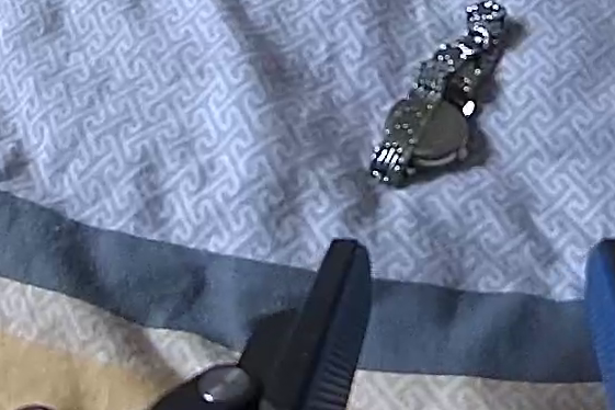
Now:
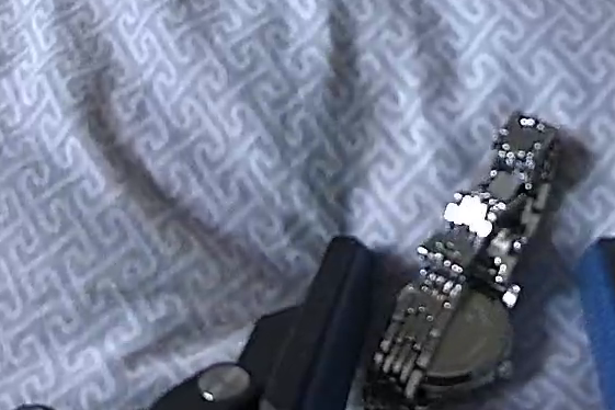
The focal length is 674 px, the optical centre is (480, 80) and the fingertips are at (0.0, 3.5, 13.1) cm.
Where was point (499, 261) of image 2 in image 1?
[467, 80]
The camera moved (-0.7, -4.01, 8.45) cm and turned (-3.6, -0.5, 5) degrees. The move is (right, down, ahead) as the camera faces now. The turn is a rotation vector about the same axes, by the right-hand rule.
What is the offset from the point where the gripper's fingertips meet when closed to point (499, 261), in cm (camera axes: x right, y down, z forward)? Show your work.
Match in image 1: (467, 80)
Lens distortion: small
Corrected for the turn = (467, 80) rotated by (3.6, 0.5, -5) degrees = (471, 39)
Disparity in y = 39 - 261 = -222 px
Pixels from centre = 39 - 80 = -41 px
Depth = (focal length * move down - pixels from centre * move ahead) / disparity = (674 * (-4.01) - (-41) * 8.45) / (-222) = (-2702.74 - (-346.45)) / (-222) = -2356.29 / (-222) = 10.6 cm
Right of the camera = (x - centre x) * depth / focal length = (499 - 480) * 10.6 / 674 = 0.3 cm
Down from the camera = (y - centre y) * depth / focal length = (261 - 80) * 10.6 / 674 = 2.8 cm
From the fingertips = (right, down, depth) - fingertips = (0.3, 2.8, 10.6) - (0.0, 3.5, 13.1) = (0.3, -0.7, -2.5) cm
Would the fingertips close on that exact spot? maybe
